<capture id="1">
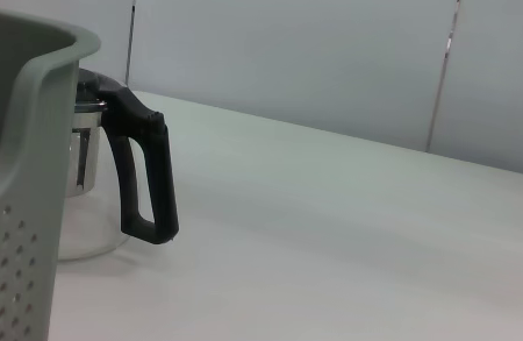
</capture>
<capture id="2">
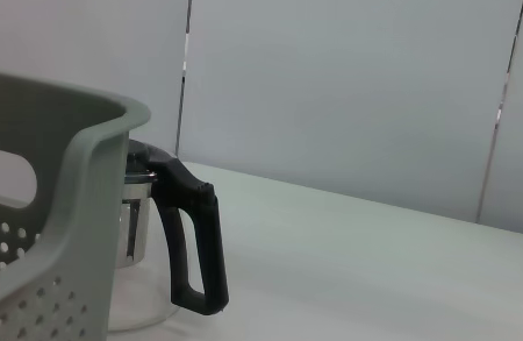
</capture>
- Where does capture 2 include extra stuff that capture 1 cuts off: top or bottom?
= top
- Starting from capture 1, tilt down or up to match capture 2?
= up
